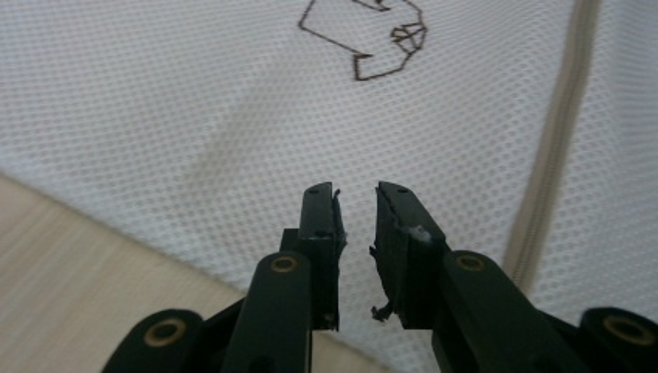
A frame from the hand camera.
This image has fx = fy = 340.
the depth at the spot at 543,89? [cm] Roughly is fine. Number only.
18

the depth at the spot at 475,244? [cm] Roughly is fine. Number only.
15

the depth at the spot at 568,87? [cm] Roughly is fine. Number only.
18

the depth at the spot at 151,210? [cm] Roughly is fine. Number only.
15

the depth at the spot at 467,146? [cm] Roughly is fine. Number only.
16

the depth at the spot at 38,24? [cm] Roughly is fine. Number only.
17

